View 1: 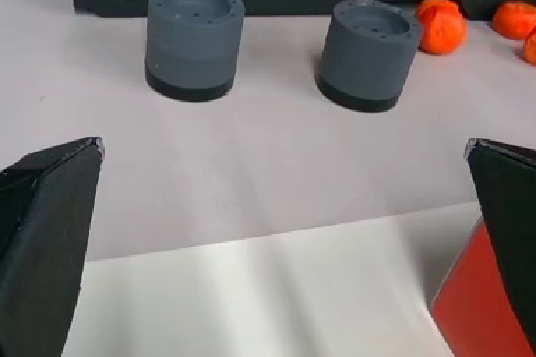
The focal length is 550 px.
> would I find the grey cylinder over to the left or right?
right
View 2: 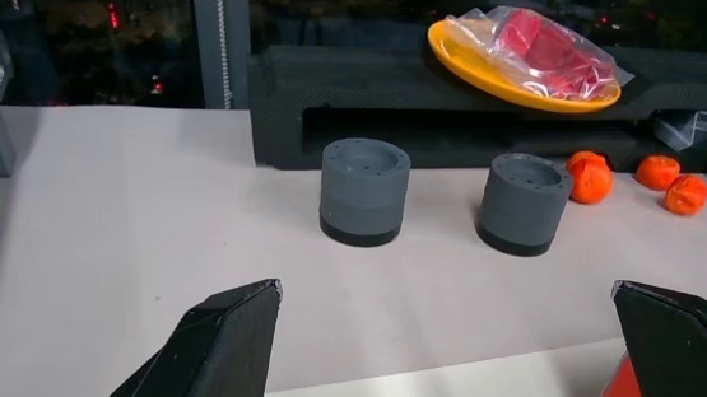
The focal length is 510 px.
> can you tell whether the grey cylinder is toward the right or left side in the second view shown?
right
